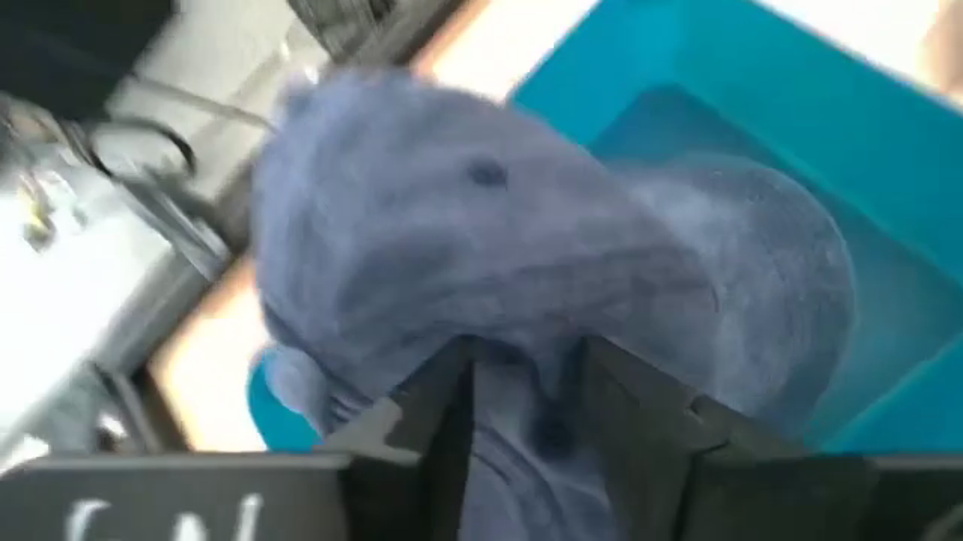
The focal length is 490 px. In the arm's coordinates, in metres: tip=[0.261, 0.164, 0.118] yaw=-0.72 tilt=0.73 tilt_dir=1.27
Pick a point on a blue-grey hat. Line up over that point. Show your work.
Blue-grey hat: pixel (482, 226)
Where the gripper would land: (530, 359)
Error right in the picture ≈ -0.005 m
Error up in the picture ≈ 0.027 m
Picture right, in the arm's axes = (cos(yaw), sin(yaw)) = (cos(-0.72), sin(-0.72)) = (0.752, -0.659)
Picture up, in the arm's axes = (-sin(yaw), cos(yaw)) = (0.659, 0.752)
Move = error right · picture right + error up · picture up = -0.005 · (0.752, -0.659) + 0.027 · (0.659, 0.752) = (0.014, 0.024) m
New position = tip + move = (0.261, 0.164) + (0.014, 0.024) = (0.275, 0.188) m
Length of the move = √(0.014² + 0.024²) = 0.028 m
Lined up before moving (within 0.02 m)? 0.028 ≥ 0.02, so no
